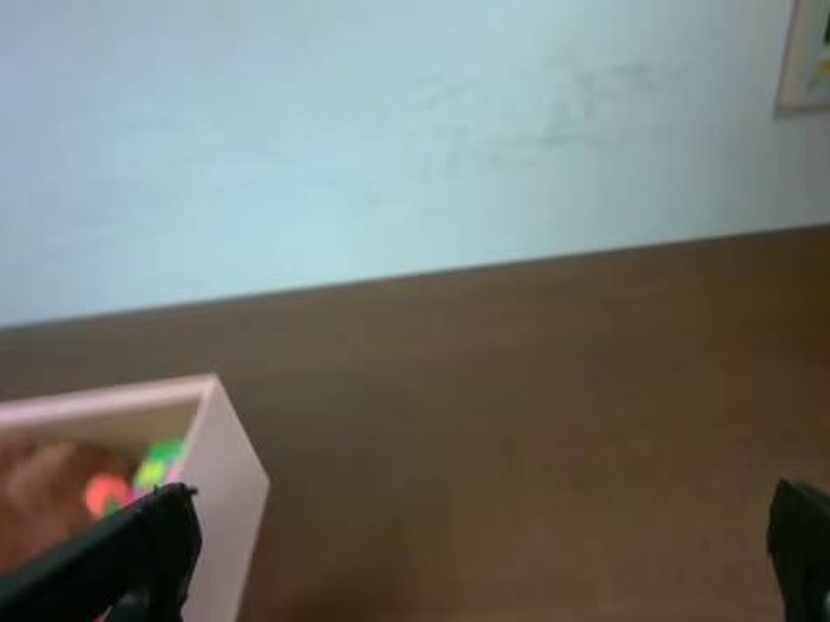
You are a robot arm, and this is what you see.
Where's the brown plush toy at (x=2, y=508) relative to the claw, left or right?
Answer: left
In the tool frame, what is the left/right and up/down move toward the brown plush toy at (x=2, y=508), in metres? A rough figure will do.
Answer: 0.26 metres left / 0.16 metres down
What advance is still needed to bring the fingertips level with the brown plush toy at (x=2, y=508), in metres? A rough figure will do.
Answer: 0.16 metres
